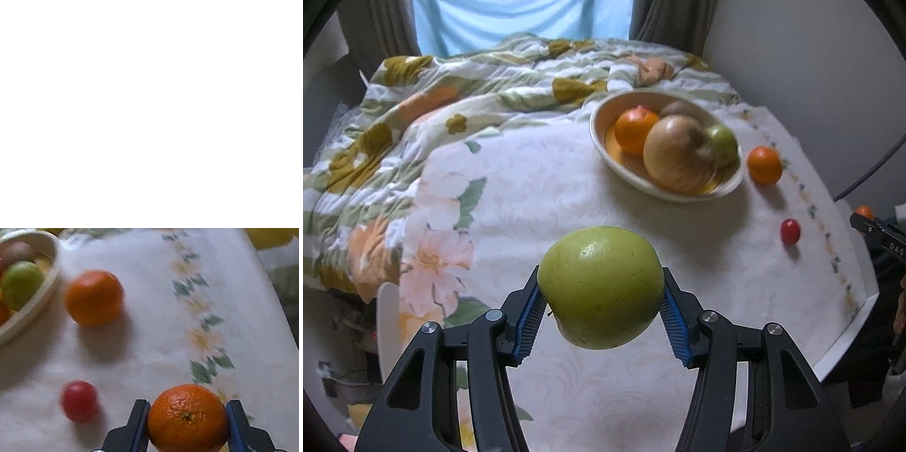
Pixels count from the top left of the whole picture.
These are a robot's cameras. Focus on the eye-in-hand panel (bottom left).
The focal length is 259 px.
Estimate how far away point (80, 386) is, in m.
0.18
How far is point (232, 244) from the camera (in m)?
0.30
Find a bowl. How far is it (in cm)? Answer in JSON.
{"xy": [15, 324], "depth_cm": 20.7}
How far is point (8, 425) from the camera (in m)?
0.19
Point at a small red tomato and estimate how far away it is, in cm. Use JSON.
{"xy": [79, 401], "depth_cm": 17.9}
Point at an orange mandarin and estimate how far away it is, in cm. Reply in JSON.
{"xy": [187, 424], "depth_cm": 9.4}
